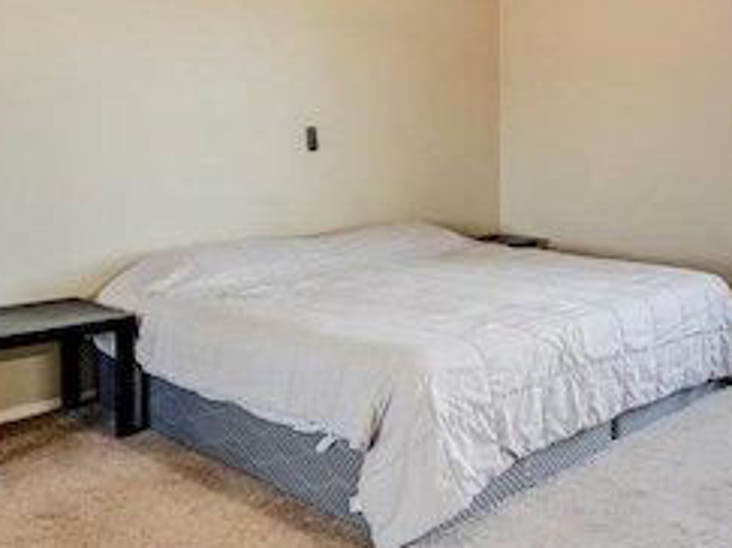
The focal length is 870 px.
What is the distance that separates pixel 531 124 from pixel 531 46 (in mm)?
493

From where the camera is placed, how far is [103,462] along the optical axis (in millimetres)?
3460

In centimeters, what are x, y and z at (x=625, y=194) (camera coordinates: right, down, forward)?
(151, -47, 486)

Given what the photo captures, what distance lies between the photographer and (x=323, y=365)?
2.73 meters

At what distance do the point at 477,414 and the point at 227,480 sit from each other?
1010mm

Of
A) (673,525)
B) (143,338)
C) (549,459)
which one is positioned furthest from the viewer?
(143,338)

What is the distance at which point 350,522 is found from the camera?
2.71 metres

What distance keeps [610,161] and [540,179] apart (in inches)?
22.4

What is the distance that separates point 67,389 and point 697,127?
3250 mm

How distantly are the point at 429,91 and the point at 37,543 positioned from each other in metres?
3.30

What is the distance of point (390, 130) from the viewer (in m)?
5.06

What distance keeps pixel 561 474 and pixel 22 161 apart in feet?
8.18

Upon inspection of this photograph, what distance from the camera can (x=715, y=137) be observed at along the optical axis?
14.3 ft

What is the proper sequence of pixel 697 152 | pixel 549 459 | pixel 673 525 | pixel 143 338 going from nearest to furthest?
pixel 673 525 < pixel 549 459 < pixel 143 338 < pixel 697 152

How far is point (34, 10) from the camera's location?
3.90 metres

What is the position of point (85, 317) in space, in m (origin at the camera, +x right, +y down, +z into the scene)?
(-0.98, 0.15, 3.63)

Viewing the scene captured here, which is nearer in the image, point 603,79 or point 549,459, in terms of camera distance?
point 549,459

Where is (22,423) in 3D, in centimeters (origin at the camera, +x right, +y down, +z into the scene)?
(-130, 59, 397)

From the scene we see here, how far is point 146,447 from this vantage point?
3.59m

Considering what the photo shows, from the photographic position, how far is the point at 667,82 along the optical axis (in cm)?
458

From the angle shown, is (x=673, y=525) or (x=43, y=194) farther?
(x=43, y=194)

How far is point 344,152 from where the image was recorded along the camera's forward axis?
4882mm

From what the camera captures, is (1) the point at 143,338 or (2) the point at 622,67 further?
(2) the point at 622,67
